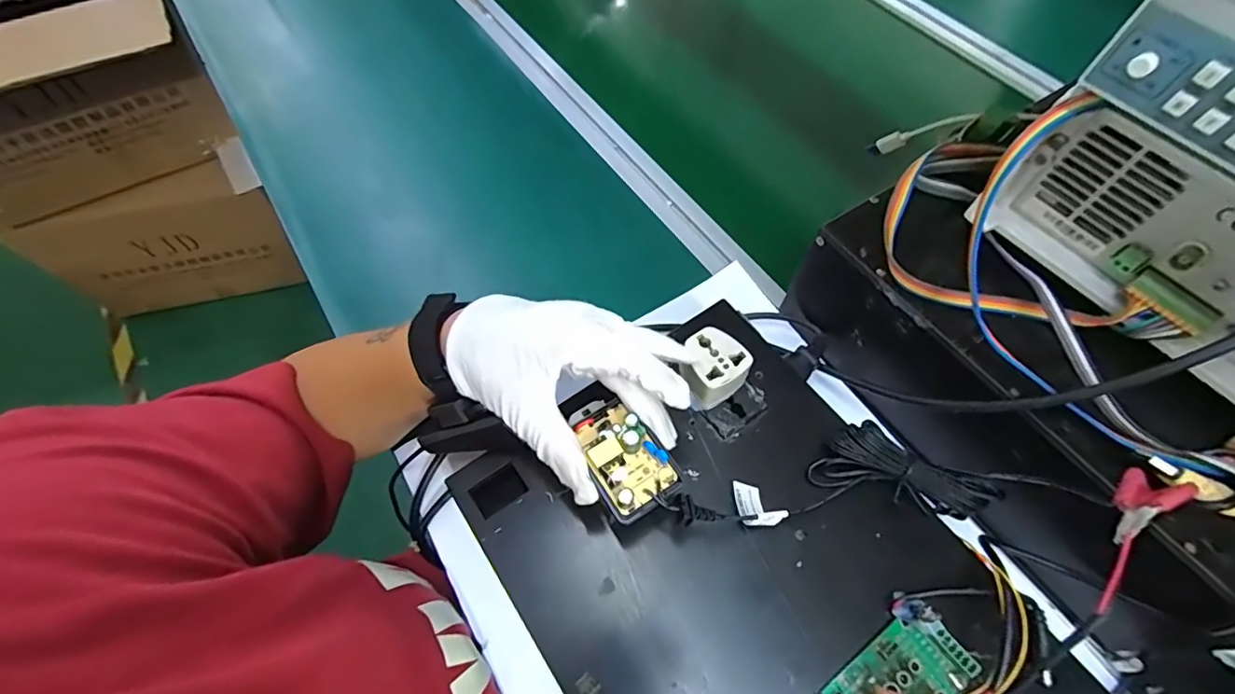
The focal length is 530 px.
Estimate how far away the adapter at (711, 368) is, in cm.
34.0
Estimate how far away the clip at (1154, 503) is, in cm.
21.0
